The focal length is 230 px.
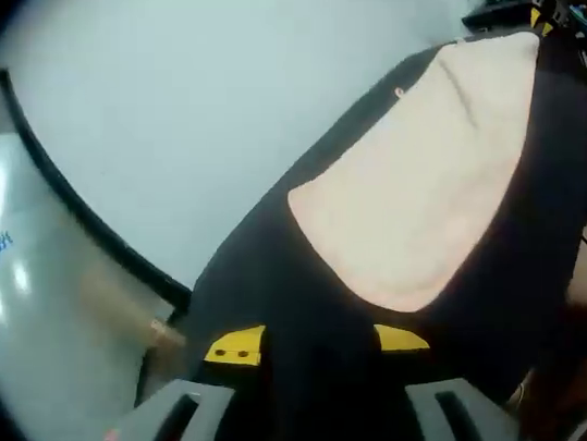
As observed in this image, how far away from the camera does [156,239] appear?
0.67 meters

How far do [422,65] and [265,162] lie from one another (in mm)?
582

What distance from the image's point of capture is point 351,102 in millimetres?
707

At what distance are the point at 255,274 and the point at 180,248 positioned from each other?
1.462 ft

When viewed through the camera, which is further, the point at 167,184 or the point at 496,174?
the point at 167,184

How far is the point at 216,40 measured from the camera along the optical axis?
530 mm

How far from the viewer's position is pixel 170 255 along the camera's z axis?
70.3cm

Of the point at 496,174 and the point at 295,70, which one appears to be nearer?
the point at 496,174

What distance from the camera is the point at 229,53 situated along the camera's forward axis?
1.834 ft

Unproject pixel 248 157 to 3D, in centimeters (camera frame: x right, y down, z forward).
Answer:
(-14.0, -19.5, 68.7)

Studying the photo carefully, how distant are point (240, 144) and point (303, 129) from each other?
0.675ft

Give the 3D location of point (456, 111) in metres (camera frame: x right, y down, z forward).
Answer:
(0.228, -0.160, 0.241)

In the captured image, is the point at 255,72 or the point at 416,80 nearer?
the point at 416,80

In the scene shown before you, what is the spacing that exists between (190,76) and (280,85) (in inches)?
11.39

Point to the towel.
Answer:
(431, 183)

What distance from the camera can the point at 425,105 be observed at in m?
0.32

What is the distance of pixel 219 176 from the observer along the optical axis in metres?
0.68

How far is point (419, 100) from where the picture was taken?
0.35 meters

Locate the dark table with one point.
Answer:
(290, 325)
